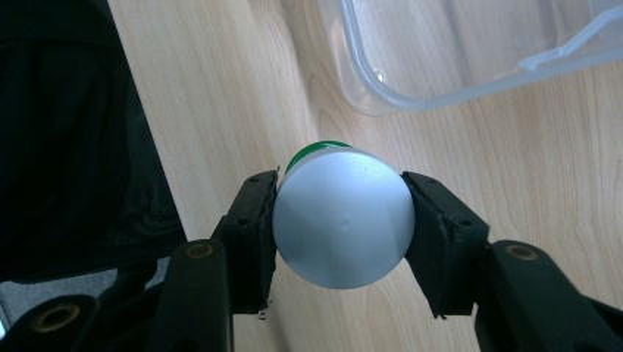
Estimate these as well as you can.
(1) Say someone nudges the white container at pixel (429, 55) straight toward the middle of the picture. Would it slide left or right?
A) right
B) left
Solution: B
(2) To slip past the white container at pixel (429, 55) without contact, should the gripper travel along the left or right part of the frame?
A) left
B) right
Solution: A
